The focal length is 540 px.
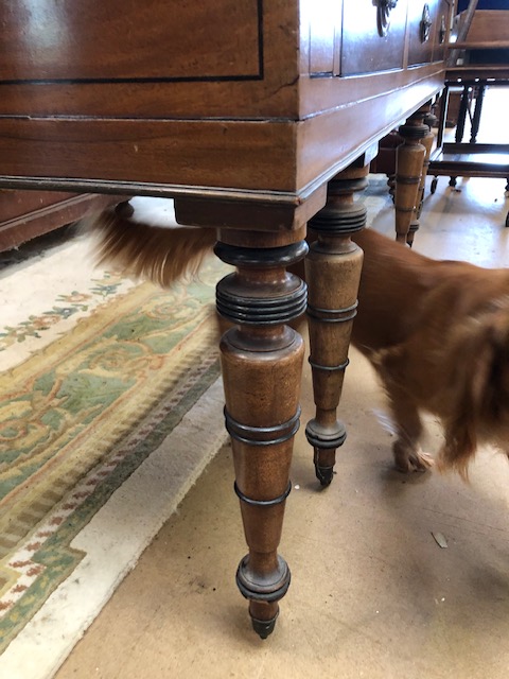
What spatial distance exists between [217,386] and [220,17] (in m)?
0.95

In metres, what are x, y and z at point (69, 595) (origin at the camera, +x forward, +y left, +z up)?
(0.76, 0.26, -0.36)

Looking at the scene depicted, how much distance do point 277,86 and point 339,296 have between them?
1.58ft

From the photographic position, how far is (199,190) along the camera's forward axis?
1.33 feet

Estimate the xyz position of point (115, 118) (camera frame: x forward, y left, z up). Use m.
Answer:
(0.41, 0.11, 0.17)

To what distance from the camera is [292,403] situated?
0.54 m

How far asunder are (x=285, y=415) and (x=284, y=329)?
9cm

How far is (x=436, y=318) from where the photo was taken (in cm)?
79

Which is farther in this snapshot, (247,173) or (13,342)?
(13,342)

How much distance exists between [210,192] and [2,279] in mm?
1637

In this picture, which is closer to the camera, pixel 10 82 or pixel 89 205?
pixel 10 82

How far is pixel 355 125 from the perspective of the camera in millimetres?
532

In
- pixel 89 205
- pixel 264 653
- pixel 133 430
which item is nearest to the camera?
pixel 264 653

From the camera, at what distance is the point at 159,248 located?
78cm

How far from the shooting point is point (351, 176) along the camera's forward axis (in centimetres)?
77

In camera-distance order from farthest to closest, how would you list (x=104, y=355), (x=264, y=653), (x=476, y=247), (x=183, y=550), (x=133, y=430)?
(x=476, y=247) > (x=104, y=355) > (x=133, y=430) > (x=183, y=550) > (x=264, y=653)

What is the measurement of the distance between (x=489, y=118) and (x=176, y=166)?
5.87 metres

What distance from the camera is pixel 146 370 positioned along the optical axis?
1.29 metres

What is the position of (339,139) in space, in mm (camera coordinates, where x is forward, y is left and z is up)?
(471, -74, 174)

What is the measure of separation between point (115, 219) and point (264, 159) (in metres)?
0.46

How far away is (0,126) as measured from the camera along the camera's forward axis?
457 mm

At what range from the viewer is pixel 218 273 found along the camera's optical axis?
185cm

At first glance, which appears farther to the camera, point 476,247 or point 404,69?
point 476,247
